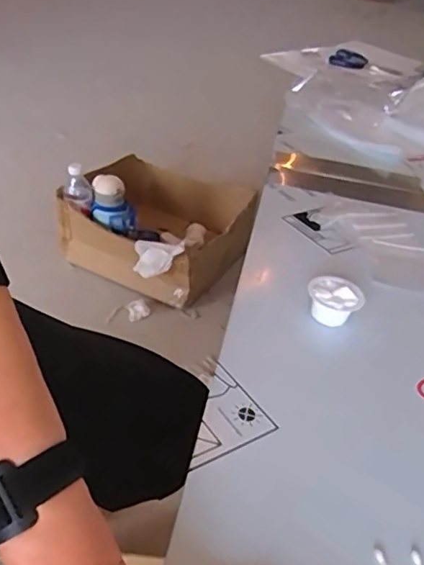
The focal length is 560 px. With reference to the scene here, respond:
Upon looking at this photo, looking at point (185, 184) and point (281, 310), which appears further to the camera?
point (185, 184)

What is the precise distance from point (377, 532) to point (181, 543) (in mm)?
132

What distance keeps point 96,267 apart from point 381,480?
3.327 ft

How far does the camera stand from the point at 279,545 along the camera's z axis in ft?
1.170

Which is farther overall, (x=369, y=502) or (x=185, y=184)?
(x=185, y=184)

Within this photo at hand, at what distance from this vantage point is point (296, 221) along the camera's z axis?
70.6 cm

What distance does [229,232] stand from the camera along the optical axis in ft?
4.299

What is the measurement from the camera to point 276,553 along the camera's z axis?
1.155ft

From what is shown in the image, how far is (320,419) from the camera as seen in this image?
448 millimetres

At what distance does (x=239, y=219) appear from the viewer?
131.4 cm

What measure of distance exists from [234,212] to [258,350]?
0.940 meters

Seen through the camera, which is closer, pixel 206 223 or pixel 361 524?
pixel 361 524

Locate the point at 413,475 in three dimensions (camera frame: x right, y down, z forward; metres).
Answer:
(0.152, 0.145, 0.414)

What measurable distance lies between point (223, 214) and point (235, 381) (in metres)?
1.000

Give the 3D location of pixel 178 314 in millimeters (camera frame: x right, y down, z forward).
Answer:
(-74, 73, 1240)

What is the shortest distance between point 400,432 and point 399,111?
729mm

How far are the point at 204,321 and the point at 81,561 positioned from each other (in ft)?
3.195

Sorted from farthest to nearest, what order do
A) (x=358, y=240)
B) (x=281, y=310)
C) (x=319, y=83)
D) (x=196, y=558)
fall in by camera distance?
(x=319, y=83)
(x=358, y=240)
(x=281, y=310)
(x=196, y=558)

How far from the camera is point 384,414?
1.514 feet

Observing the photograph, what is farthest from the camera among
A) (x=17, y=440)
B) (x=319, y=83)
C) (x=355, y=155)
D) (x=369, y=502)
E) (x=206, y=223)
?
(x=206, y=223)

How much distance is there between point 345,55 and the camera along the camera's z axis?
54.64 inches

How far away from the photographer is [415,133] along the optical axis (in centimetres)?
97.0

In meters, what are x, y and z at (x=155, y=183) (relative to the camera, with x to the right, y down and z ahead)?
(-0.150, -0.261, 1.495)
